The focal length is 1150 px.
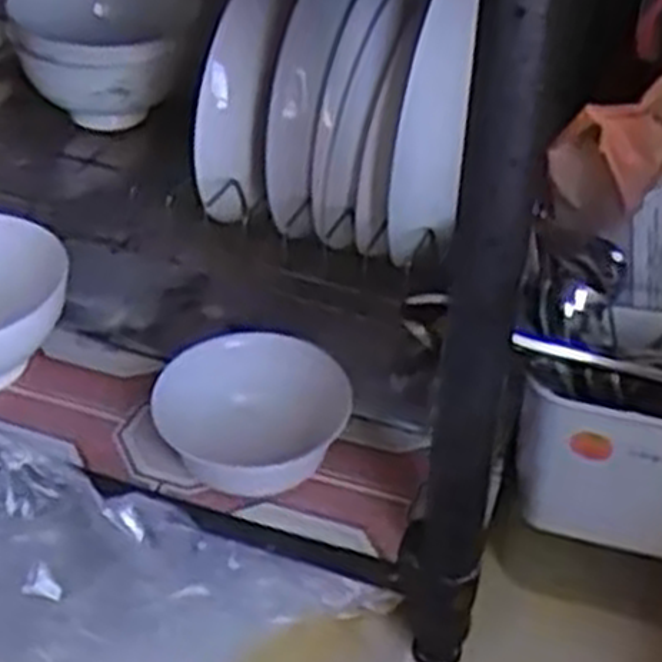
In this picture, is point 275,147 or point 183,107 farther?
point 183,107

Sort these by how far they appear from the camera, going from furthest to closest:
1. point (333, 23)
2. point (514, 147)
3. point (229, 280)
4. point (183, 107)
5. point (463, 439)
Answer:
point (183, 107)
point (229, 280)
point (333, 23)
point (463, 439)
point (514, 147)

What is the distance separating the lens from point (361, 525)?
0.621 meters

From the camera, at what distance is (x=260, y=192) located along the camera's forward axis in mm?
688

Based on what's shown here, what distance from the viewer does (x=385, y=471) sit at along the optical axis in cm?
65.7

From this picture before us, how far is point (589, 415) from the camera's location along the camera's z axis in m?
0.584

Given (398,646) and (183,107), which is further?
(183,107)

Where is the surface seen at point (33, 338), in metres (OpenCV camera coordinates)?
(-0.181, 0.004, 0.699)

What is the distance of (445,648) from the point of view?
64.1 centimetres

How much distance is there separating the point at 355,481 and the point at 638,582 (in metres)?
0.177

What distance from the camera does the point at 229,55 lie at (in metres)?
0.691

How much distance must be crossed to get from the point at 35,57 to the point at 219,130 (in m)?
0.160

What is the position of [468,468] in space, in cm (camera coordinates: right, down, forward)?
(6.4, 6.4, 53.9)

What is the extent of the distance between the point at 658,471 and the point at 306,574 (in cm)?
19.4

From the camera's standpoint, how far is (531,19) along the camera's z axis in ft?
1.280

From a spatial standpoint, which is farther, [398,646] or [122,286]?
[122,286]

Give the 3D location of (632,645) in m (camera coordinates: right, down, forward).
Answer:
(0.170, 0.177, 0.657)

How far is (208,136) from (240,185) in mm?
43

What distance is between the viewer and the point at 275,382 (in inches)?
26.24

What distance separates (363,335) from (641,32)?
0.888ft

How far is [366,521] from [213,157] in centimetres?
24.2

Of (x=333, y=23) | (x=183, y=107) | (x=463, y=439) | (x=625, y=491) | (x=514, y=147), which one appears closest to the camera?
(x=514, y=147)

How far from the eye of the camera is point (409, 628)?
0.658 m
